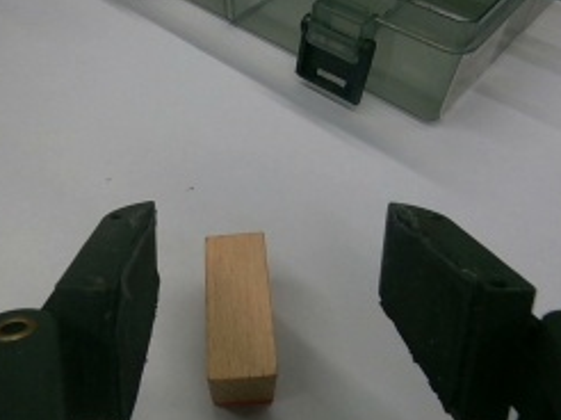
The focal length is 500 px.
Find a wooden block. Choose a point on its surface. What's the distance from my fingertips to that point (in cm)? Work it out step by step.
Where the fingertips would meet: at (268, 247), depth ≈ 11.2 cm
Wooden block: at (242, 352), depth ≈ 10.5 cm
Forward = object depth - fingertip depth = 10.5 - 11.2 = -0.7 cm
Right of the fingertips ≈ -0.6 cm
Down from the fingertips ≈ 2.2 cm
Straight-line distance = √(forward² + right² + down²) = √((-0.7)² + (-0.6)² + 2.2²) = 2.4 cm
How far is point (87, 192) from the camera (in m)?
0.164
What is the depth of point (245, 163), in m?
0.168
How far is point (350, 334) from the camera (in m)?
0.131
